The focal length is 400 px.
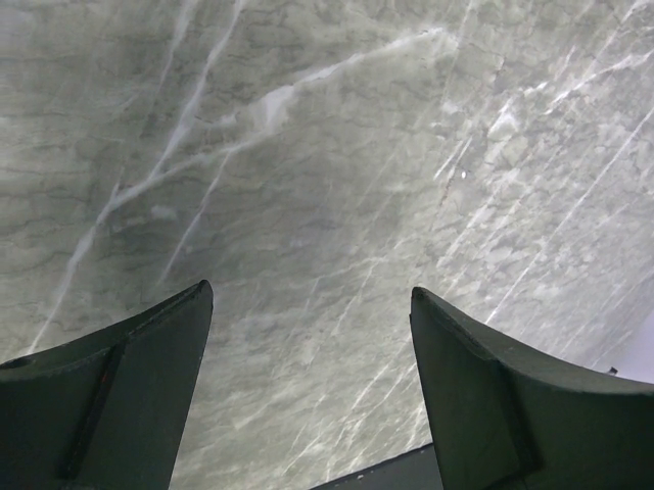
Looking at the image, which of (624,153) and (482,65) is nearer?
(482,65)

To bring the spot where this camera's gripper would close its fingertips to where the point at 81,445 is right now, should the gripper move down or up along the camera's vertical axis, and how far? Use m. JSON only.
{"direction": "down", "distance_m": 0.019}

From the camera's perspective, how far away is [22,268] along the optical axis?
0.128 meters

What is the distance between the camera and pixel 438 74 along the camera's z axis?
17.9cm

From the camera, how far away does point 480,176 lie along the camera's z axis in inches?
9.04

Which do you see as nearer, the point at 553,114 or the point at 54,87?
the point at 54,87

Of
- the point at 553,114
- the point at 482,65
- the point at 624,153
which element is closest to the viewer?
the point at 482,65

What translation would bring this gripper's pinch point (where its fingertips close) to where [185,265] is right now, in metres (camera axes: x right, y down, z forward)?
(-0.050, -0.010, 0.009)

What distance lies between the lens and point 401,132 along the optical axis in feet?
0.601

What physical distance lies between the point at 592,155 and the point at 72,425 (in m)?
0.336

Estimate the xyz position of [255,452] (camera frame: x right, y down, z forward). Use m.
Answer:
(-0.043, 0.126, 0.243)

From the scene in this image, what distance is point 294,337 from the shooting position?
212 millimetres

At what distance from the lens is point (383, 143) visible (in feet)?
0.594

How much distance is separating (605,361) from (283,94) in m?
0.690

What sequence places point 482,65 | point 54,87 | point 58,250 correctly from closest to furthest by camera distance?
point 54,87, point 58,250, point 482,65

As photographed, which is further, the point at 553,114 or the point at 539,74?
the point at 553,114

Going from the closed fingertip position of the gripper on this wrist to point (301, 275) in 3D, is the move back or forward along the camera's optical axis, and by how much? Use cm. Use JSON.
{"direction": "forward", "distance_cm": 4.4}

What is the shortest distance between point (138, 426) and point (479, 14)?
0.201 meters

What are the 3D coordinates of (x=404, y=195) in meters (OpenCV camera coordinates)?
(0.040, -0.027, 0.204)

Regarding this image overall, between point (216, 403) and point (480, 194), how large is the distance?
189 millimetres

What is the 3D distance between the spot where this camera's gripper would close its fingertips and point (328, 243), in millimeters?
48

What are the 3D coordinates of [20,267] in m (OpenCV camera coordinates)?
(-0.098, 0.007, 0.128)

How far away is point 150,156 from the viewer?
0.434 feet

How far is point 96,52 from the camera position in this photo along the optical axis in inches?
4.40

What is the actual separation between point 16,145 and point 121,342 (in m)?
0.069

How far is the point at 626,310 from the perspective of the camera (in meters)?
0.540

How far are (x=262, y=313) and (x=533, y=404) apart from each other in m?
0.145
